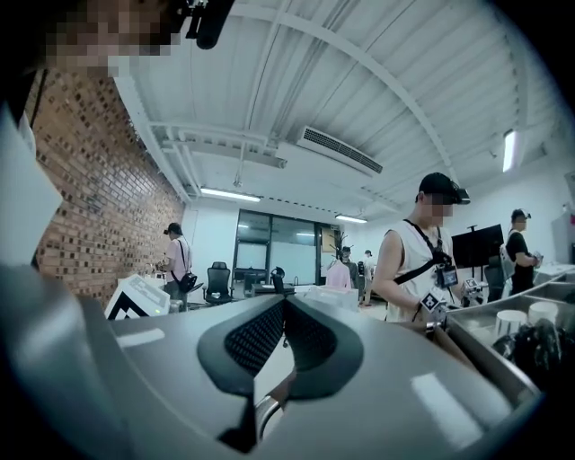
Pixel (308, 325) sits 3.0 inches from the camera.
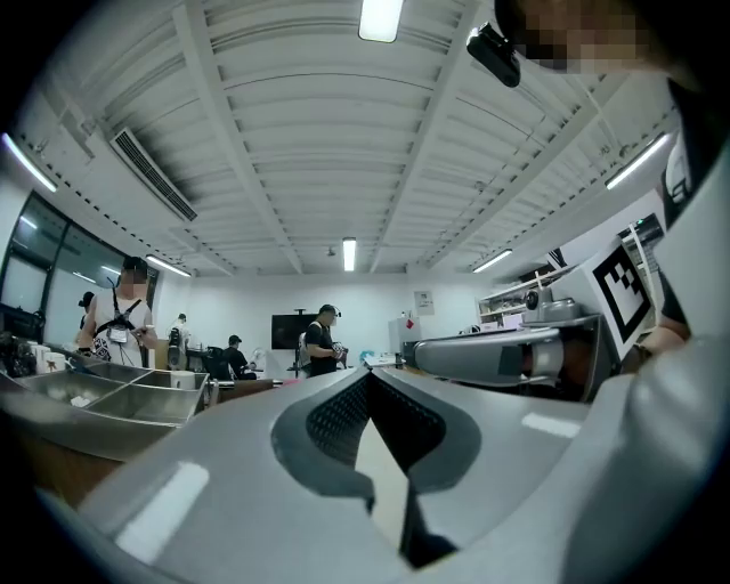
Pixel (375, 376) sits 3.8 inches from the camera.
